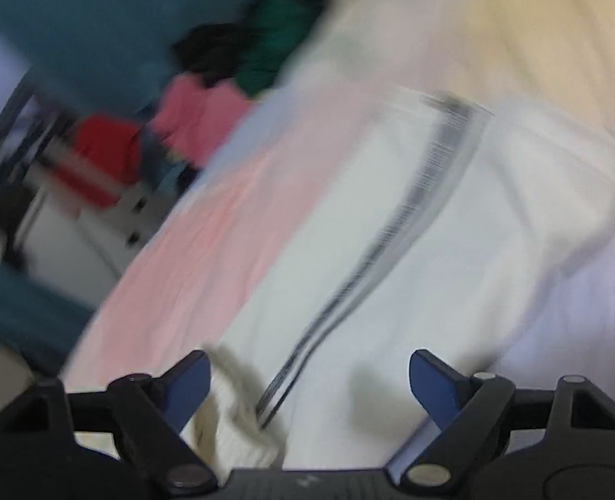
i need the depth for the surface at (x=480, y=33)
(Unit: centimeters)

35.8 centimeters

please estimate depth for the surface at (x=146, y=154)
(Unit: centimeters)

141.9 centimeters

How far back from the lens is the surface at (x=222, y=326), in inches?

15.6 inches

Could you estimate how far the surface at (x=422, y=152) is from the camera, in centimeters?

31.2 centimeters

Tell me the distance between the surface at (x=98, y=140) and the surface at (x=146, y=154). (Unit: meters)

0.230 meters

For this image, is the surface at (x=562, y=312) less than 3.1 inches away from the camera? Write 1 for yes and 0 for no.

0

